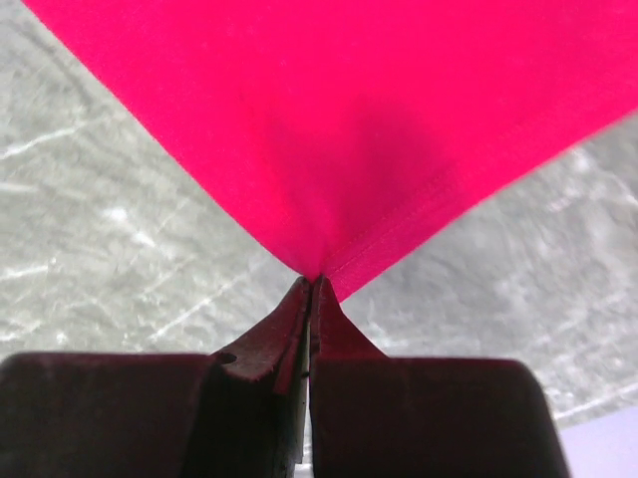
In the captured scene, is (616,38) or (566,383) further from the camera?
(566,383)

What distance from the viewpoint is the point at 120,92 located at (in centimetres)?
12.2

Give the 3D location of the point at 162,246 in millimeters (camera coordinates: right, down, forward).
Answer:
(-68, 4, 163)

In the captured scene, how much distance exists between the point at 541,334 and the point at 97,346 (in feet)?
0.82

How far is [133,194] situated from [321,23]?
91 mm

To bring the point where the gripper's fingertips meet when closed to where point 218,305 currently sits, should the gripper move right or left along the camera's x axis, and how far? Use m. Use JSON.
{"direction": "left", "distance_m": 0.047}

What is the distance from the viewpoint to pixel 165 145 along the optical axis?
13.5cm

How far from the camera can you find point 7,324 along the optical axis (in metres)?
0.18

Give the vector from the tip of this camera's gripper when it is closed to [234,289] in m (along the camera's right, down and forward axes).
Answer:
(-0.038, 0.006, 0.034)

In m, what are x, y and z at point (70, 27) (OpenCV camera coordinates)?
(-0.073, -0.060, 0.110)

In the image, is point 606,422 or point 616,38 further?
point 606,422

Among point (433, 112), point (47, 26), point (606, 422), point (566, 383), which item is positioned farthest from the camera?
point (606, 422)

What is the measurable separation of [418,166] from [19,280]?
6.85 inches

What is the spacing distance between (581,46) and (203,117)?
12.5cm

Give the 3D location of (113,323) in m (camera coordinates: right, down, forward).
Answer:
(-0.104, 0.042, 0.190)

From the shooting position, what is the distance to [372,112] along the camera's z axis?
0.437ft

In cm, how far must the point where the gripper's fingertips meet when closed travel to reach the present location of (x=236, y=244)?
4.0

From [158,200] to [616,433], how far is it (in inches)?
16.51

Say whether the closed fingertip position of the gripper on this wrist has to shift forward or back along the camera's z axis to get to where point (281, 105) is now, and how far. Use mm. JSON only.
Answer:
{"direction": "back", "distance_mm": 21}

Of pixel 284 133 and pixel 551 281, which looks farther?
pixel 551 281

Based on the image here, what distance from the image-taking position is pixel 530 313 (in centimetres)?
22.0

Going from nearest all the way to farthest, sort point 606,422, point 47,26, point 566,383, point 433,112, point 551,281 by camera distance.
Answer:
point 47,26, point 433,112, point 551,281, point 566,383, point 606,422

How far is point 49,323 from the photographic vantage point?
0.607 feet

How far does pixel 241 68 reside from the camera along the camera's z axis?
12.0 centimetres

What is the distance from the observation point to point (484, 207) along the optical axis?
0.547ft

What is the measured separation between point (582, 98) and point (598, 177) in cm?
4.2

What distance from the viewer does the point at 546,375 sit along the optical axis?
10.60 inches
